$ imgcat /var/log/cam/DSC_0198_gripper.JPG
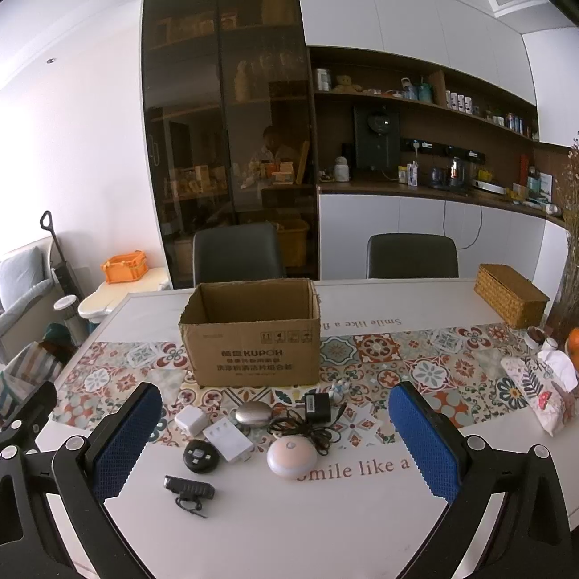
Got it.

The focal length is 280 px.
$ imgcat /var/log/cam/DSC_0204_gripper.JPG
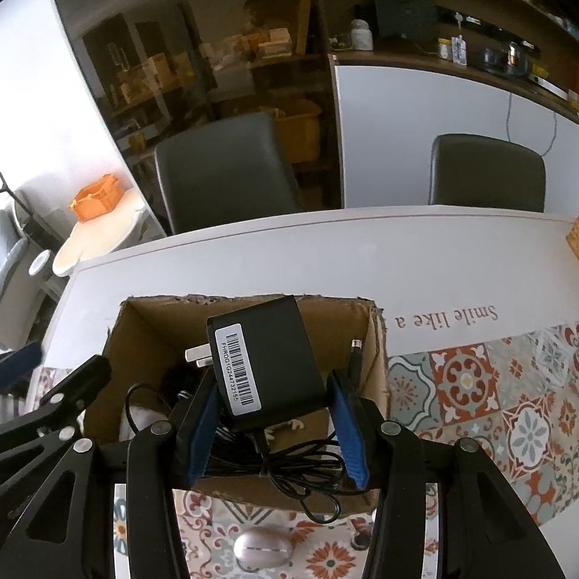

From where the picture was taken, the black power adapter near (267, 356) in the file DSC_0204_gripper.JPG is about 11 cm away.
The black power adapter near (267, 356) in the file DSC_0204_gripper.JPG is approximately 4 cm in width.
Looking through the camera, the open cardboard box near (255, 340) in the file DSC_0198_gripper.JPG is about 44 cm away.
